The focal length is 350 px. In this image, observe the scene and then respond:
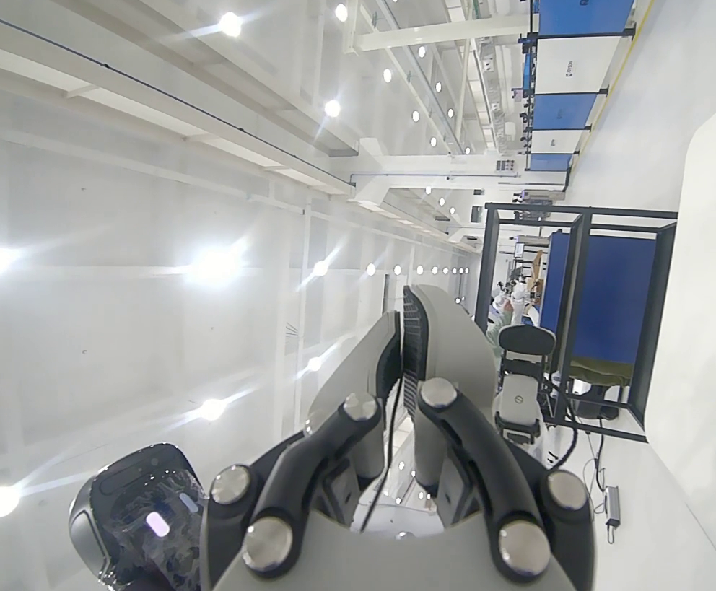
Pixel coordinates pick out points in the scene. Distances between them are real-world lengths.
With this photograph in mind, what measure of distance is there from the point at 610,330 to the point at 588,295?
0.184m

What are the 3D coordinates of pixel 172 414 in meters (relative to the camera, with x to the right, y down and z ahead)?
(-1.873, 1.209, 3.562)

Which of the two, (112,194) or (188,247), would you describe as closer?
(112,194)

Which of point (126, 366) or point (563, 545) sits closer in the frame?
point (563, 545)

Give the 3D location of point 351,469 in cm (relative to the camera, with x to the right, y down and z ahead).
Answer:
(-0.1, 4.3, 8.5)

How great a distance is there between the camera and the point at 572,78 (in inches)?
153.00

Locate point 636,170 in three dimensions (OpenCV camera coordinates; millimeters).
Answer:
(2340, -1057, 2624)

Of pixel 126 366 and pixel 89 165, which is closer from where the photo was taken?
pixel 89 165

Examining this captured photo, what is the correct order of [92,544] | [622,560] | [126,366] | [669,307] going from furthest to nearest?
1. [126,366]
2. [622,560]
3. [669,307]
4. [92,544]

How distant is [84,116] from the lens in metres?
2.715

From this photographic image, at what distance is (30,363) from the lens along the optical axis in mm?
2623

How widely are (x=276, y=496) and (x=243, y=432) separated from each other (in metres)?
4.788

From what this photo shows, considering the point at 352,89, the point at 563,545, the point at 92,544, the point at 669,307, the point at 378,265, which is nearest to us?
the point at 563,545

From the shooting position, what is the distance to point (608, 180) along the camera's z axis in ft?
11.141

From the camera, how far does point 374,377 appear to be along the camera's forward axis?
0.101 meters

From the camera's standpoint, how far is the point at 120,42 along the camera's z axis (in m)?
2.735

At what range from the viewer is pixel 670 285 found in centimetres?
59.2

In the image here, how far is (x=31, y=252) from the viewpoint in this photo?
2.571 meters

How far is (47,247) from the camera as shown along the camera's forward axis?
2647 mm

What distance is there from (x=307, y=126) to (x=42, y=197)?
2.901 meters

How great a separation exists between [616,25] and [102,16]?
179.73 inches

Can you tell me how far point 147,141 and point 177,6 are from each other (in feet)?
3.714

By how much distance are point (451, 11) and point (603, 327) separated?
18.548 feet
